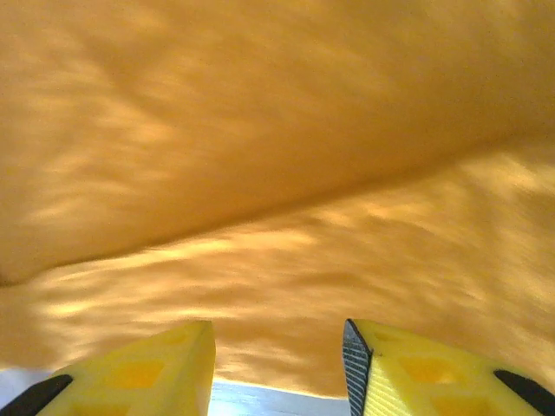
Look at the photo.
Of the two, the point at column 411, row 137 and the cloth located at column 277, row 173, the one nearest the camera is the point at column 411, row 137.
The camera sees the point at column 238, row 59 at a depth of 14.1 centimetres.
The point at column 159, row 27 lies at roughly 14.9 centimetres from the camera.
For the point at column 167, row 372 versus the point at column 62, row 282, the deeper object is the point at column 62, row 282.
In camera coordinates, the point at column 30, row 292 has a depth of 29.1 centimetres.
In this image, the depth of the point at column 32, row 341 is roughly 33.3 centimetres.
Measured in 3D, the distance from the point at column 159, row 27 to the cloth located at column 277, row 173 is 8.3 centimetres.
